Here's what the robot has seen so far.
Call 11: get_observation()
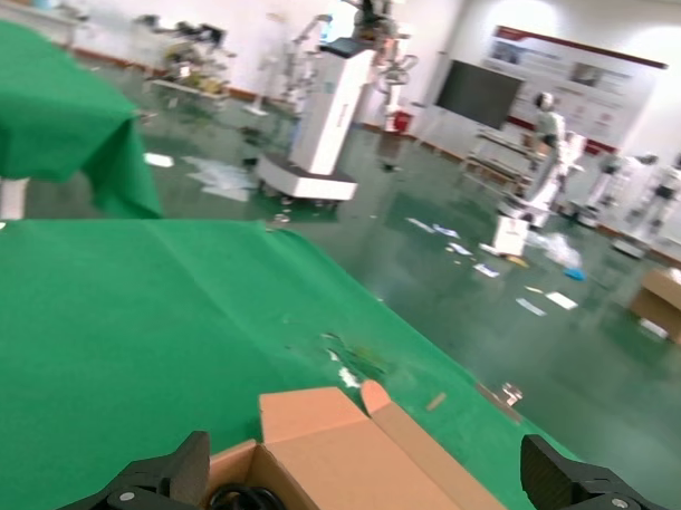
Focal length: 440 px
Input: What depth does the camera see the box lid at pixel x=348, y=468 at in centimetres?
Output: about 38 cm
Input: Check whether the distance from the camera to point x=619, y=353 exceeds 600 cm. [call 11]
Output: no
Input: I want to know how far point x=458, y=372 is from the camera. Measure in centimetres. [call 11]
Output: about 64 cm
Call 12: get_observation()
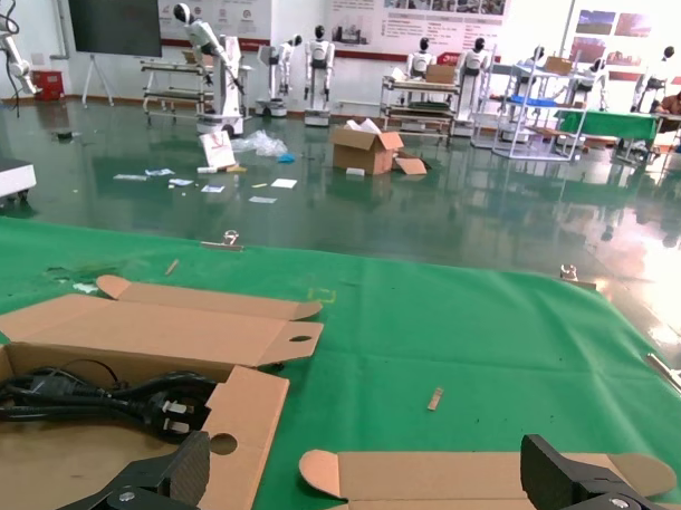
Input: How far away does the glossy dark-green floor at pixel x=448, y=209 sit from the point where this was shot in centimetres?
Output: about 338 cm
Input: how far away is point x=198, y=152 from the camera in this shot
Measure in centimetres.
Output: about 435 cm
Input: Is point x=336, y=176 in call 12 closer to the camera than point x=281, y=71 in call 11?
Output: yes
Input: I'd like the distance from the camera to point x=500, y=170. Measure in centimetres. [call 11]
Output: about 583 cm
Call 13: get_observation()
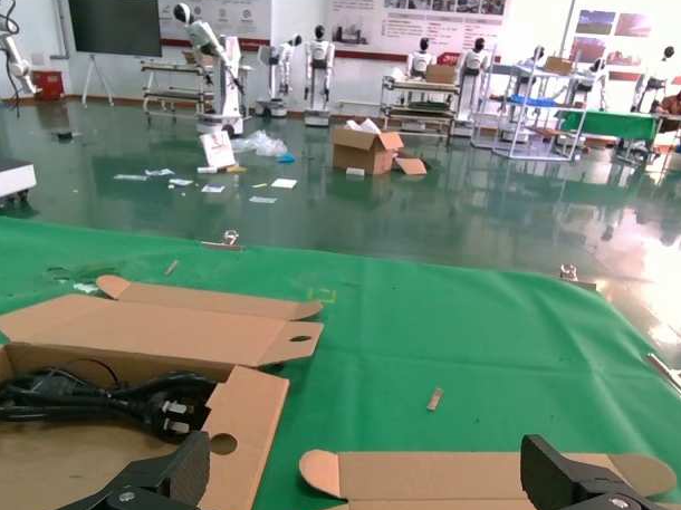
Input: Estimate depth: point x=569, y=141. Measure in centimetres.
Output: about 513 cm
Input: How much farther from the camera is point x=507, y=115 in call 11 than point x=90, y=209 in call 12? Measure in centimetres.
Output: 280 cm
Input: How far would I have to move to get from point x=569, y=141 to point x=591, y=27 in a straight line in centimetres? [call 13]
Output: about 126 cm
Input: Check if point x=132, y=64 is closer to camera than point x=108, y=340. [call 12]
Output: no
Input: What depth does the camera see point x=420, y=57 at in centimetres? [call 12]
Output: about 517 cm
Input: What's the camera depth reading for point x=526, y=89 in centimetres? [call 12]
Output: about 487 cm
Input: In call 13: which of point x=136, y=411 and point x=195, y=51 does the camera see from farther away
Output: point x=195, y=51
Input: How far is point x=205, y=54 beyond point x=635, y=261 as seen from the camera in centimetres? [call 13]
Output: about 210 cm
